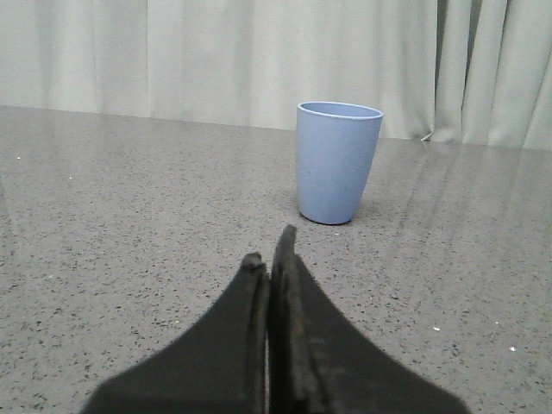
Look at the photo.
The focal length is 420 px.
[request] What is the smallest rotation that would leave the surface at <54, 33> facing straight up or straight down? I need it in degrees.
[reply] 88
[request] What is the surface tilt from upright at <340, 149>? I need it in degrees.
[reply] 7
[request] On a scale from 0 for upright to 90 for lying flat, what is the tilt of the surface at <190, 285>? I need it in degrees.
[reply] 90
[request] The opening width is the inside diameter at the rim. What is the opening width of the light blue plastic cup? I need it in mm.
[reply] 75
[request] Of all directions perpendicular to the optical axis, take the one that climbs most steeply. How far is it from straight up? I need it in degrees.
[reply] 22
